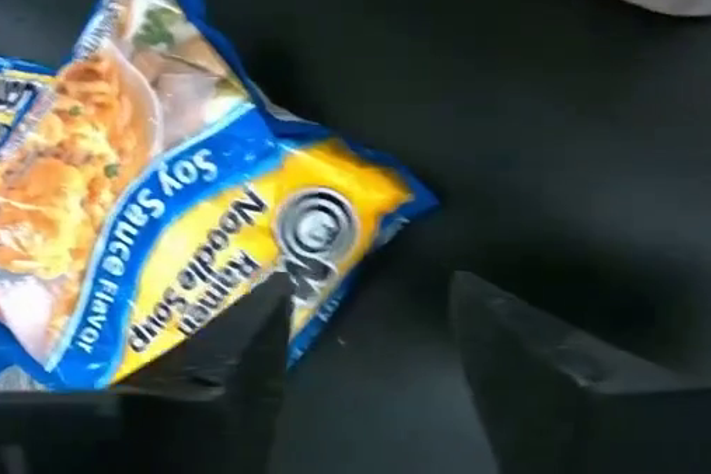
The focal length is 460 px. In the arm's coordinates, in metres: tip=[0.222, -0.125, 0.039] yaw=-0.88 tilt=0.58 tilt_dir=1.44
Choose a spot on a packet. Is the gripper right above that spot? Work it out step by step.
Packet: pixel (142, 202)
Where the gripper would land: (423, 283)
Error right in the image ~ -0.068 m
Error up in the image ~ 0.024 m
Image right, in the arm's axes = (cos(yaw), sin(yaw)) = (cos(-0.88), sin(-0.88)) = (0.637, -0.771)
Image up, in the arm's axes = (-sin(yaw), cos(yaw)) = (0.771, 0.637)
Move = error right * image right + error up * image up = -0.068 * (0.637, -0.771) + 0.024 * (0.771, 0.637) = (-0.025, 0.068) m
New position = tip + move = (0.222, -0.125) + (-0.025, 0.068) = (0.197, -0.057) m
Length of the move = sqrt((-0.025)**2 + 0.068**2) = 0.072 m
Lined up (within 0.02 m)? 0.072 >= 0.02, so no
